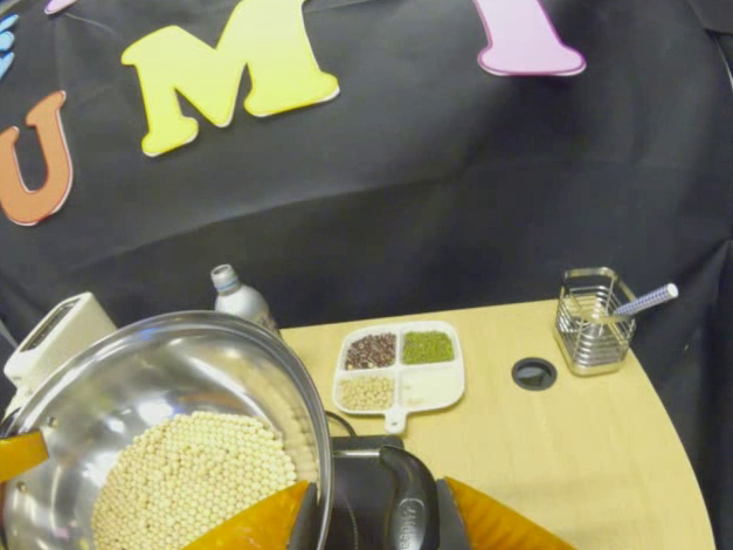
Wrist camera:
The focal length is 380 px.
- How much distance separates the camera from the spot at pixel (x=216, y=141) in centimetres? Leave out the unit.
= 56.6
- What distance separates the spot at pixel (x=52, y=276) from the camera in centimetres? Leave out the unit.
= 64.7
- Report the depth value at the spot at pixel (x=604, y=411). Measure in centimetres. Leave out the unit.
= 32.1
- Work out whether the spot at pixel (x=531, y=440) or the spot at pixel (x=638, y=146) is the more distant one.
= spot at pixel (x=638, y=146)
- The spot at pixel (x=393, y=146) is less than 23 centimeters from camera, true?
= No.
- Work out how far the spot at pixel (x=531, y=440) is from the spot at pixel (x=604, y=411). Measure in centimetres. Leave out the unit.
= 9.6
